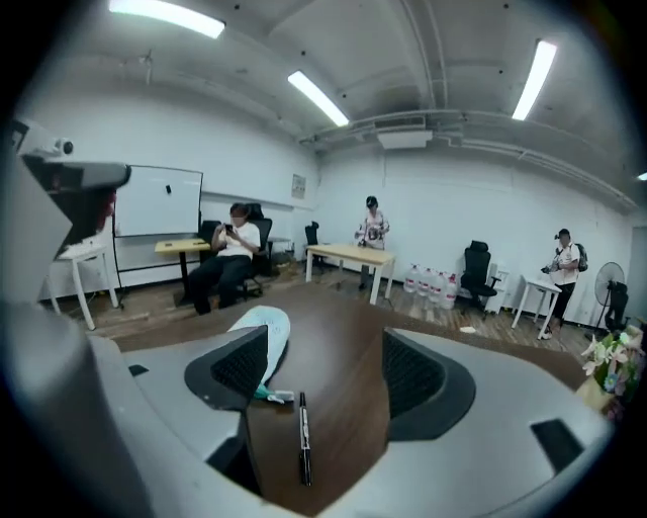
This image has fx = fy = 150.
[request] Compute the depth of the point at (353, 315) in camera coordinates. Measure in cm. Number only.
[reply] 48
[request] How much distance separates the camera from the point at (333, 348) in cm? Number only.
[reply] 32
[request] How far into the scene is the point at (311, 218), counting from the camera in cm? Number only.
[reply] 420
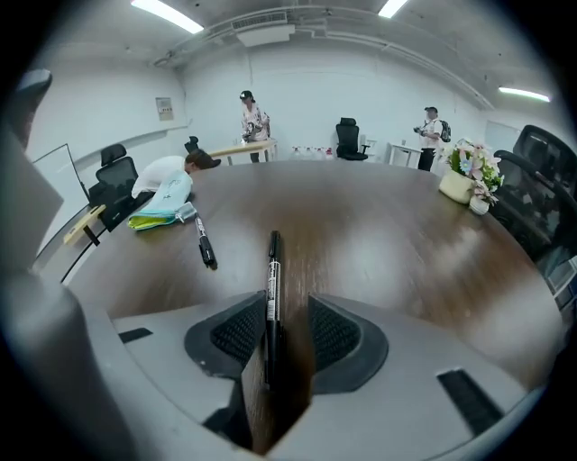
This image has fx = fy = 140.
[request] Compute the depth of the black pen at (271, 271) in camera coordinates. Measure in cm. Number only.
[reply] 13
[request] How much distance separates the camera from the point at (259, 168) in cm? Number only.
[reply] 44
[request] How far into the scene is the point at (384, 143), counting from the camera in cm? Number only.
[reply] 252
